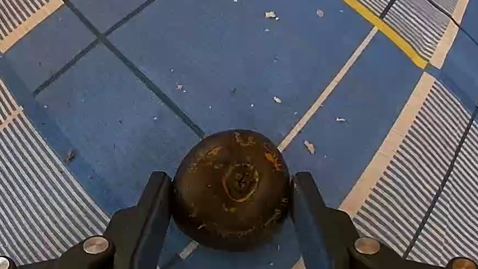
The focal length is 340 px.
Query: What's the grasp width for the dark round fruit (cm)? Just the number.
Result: 3.9
